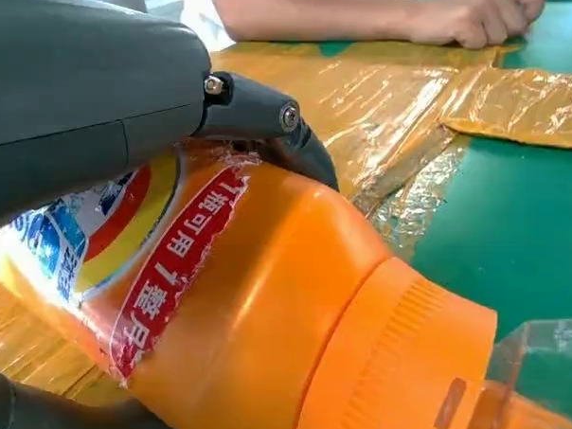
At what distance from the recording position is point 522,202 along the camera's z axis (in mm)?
210

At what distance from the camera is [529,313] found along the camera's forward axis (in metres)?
0.16

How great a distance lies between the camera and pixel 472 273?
0.17 metres

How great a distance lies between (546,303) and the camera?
160 mm

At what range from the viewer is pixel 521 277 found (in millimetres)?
171

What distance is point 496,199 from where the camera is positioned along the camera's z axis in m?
0.21

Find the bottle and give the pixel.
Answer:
(268,310)

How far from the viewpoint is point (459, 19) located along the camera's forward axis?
410 mm

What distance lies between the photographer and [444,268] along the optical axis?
0.18 m
